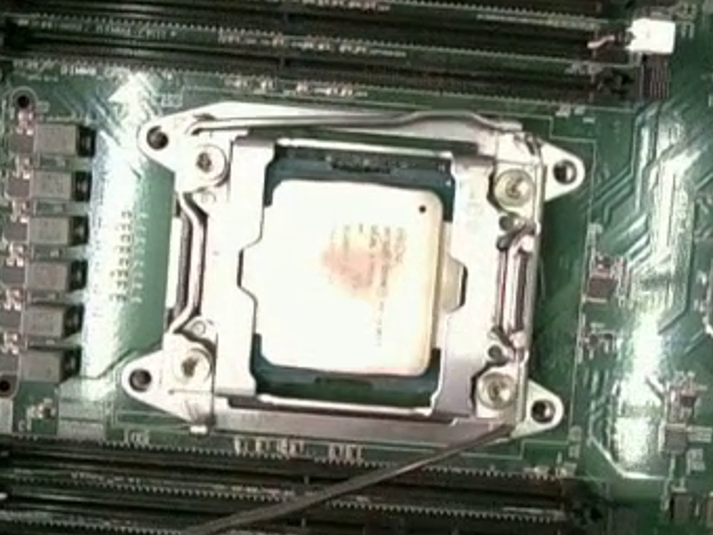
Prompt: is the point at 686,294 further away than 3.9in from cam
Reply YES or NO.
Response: YES

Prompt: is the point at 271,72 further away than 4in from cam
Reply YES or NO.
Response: YES

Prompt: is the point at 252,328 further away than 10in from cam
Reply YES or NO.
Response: NO

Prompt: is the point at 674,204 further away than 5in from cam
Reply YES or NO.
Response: YES

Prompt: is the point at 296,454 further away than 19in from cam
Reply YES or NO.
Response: NO

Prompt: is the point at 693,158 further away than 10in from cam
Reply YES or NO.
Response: NO

